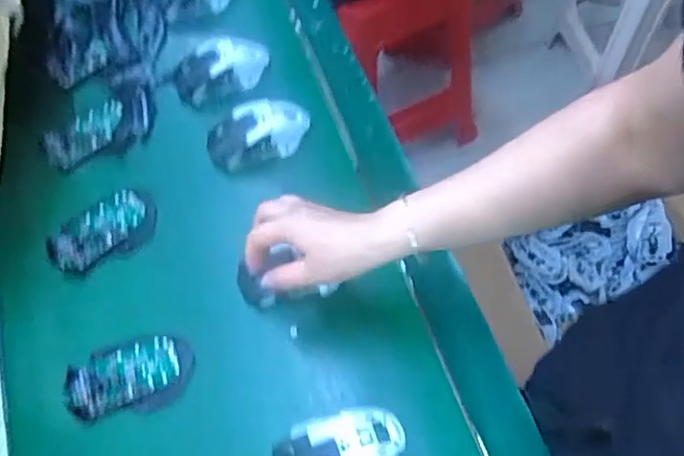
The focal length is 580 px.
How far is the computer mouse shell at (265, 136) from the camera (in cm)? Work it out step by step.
Endpoints: (208, 152), (309, 116)
Real size: about 12.2 cm
Size in the image = sqrt((309 - 208)^2 + (152 - 116)^2) = 107 px
Distance from the camera = focal length * real size / size in the image = 580 * 12.2 / 107 = 66.1 cm
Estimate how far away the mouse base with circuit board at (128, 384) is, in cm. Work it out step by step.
Endpoints: (63, 394), (193, 361)
Real size: about 12.7 cm
Size in the image = sqrt((193 - 63)^2 + (394 - 361)^2) = 134 px
Distance from the camera = focal length * real size / size in the image = 580 * 12.7 / 134 = 55.0 cm
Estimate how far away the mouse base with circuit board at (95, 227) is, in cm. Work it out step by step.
Endpoints: (51, 262), (155, 204)
Real size: about 12.7 cm
Size in the image = sqrt((155 - 51)^2 + (262 - 204)^2) = 119 px
Distance from the camera = focal length * real size / size in the image = 580 * 12.7 / 119 = 61.9 cm
